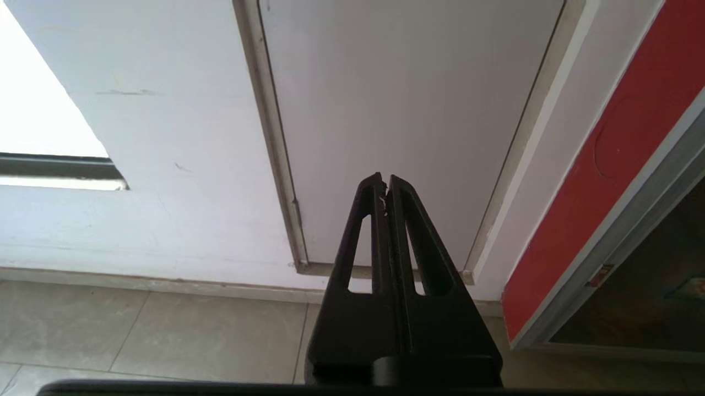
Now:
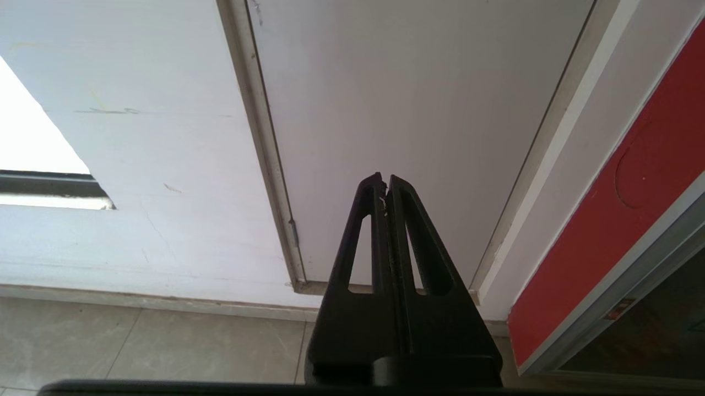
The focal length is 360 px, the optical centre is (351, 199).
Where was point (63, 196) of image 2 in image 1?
[79, 177]
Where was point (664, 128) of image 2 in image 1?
[635, 102]
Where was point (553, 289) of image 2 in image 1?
[541, 263]
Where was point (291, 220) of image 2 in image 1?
[294, 200]
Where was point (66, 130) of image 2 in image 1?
[86, 111]
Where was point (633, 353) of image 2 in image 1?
[617, 323]
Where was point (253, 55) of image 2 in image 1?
[261, 38]
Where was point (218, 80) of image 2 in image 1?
[229, 61]
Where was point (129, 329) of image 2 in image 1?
[138, 311]
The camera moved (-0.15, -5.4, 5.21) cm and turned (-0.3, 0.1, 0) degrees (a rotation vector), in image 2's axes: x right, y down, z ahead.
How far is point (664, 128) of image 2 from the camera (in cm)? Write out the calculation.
Match in image 1: (635, 102)
Lens distortion: small
Corrected for the turn = (635, 102) rotated by (0.3, -0.1, 0) degrees = (634, 100)
Parallax in x = 634 − 664 = -30 px
Pixels from centre = 634 − 351 = 283 px
Depth = (focal length × move right − pixels from centre × move ahead) ÷ parallax = (360 × (-0.15) − 283 × 5.21) ÷ (-30) = (-54 − 1474.43) ÷ (-30) = -1528.43 ÷ (-30) = 50.9 cm
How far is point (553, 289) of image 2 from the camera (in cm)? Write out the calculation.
Match in image 1: (541, 263)
Lens distortion: small
Corrected for the turn = (541, 263) rotated by (0.3, -0.1, 0) degrees = (540, 261)
Parallax in y = 261 − 289 = -28 px
Pixels from centre = 261 − 199 = 62 px
Depth = (focal length × move down − pixels from centre × move ahead) ÷ parallax = (360 × (-5.4) − 62 × 5.21) ÷ (-28) = (-1944 − 323.02) ÷ (-28) = -2267.02 ÷ (-28) = 81.0 cm
